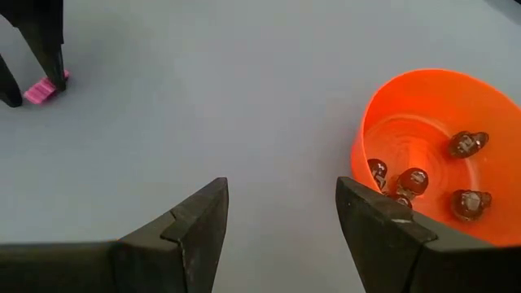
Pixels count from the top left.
Input: What's the sideways correction so the jaws line up with the orange bowl seen at (431, 138)?
Output: right: 12.4 cm
Input: Is the orange bowl seen at (431, 138) still farther away than 20 cm along the line the tool tip is pointing? Write 1 for yes and 0 for no.
Output: 0
